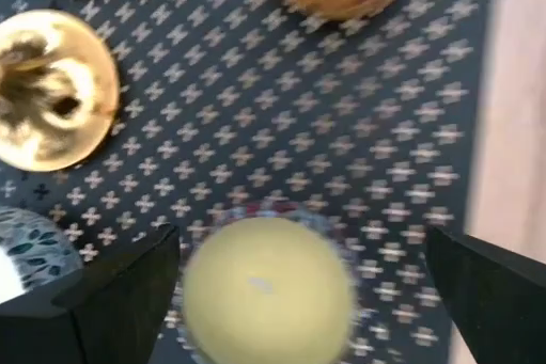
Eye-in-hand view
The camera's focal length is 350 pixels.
To line up on the small yellow candle seen at (264, 291), the camera view shows the gripper should go down.
